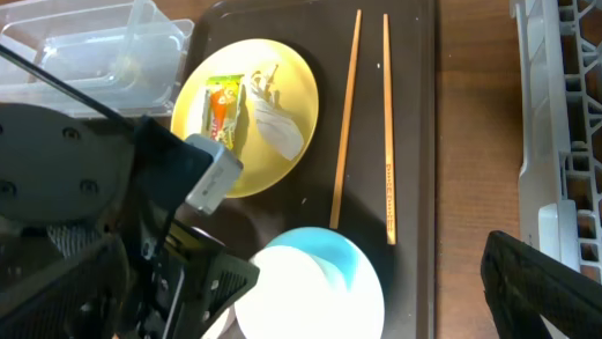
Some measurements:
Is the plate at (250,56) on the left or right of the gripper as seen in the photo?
left

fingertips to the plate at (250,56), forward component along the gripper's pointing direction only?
approximately 14.5 in

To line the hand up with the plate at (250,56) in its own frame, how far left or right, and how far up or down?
2.3 in left, then 1.4 in down

